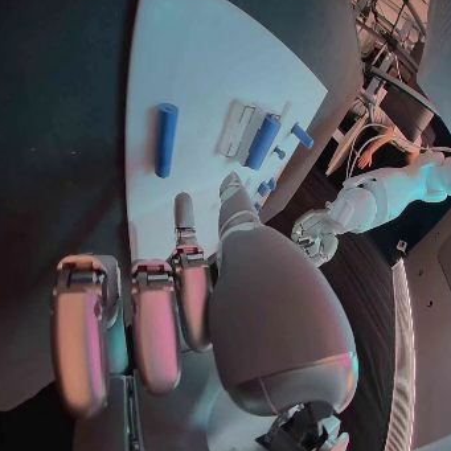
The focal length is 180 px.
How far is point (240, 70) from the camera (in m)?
0.133
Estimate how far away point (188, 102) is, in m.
0.124
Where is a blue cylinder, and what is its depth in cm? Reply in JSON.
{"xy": [168, 115], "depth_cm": 10.6}
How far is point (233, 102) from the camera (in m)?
0.156
